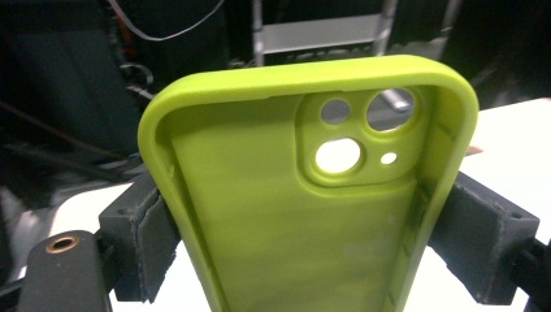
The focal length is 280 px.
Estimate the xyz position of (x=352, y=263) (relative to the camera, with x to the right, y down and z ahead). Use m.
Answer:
(0.026, 0.036, 0.094)

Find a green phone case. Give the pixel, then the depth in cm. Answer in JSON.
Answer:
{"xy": [306, 195], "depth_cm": 7.9}

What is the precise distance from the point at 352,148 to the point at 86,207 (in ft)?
1.182

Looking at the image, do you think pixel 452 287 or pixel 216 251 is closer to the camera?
pixel 216 251

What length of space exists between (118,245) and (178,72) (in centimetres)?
141.6

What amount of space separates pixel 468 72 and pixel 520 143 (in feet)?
4.065

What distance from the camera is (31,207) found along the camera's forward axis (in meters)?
1.030

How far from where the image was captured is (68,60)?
3.036 feet

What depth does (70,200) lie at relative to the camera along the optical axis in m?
0.346

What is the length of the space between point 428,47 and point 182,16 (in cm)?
197.6

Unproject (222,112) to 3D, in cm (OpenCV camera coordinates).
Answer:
(-1.2, -1.0, 6.5)

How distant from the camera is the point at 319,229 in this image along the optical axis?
0.086 metres

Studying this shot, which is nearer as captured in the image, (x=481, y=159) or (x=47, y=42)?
(x=481, y=159)

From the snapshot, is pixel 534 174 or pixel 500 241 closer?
pixel 500 241

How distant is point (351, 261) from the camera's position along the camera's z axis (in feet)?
0.307

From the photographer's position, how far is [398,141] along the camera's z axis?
0.073 metres

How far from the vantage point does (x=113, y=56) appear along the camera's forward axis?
38.31 inches

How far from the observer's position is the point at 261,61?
1.598m
